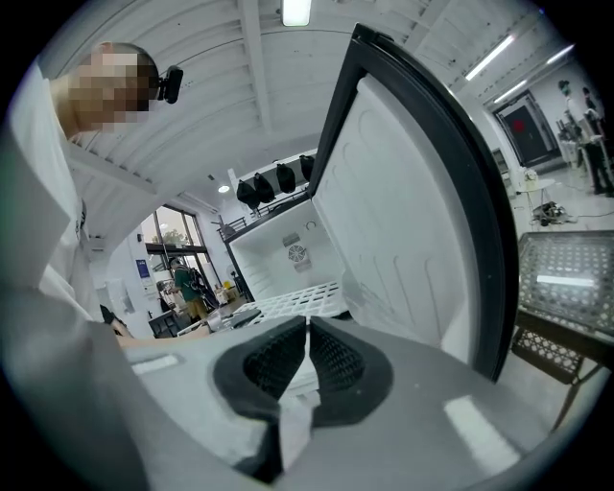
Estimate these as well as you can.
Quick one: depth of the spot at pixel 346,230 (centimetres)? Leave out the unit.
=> 33.0
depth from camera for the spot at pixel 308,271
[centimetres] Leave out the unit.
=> 72.1
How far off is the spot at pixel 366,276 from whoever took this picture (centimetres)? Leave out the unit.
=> 33.0
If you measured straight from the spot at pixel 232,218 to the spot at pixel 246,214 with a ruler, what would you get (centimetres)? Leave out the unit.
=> 554.5
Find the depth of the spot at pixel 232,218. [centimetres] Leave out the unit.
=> 589.8
